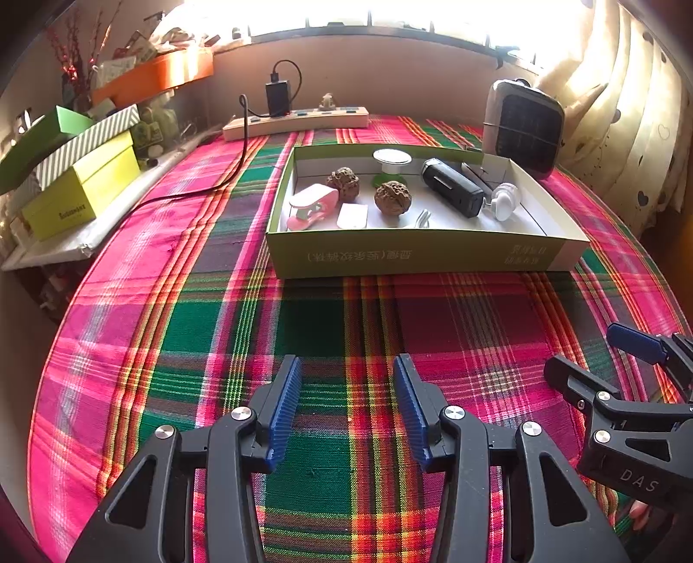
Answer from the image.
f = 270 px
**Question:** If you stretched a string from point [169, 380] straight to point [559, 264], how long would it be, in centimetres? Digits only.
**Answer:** 27.8

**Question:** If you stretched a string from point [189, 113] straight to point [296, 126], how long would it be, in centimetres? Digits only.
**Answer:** 28.7

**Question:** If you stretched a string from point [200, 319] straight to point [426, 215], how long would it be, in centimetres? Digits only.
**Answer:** 16.9

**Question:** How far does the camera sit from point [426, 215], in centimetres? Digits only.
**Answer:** 18.4

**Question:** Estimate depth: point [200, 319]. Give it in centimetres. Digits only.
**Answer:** 14.5

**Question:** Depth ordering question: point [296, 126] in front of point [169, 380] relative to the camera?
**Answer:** No

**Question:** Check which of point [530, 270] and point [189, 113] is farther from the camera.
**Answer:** point [189, 113]

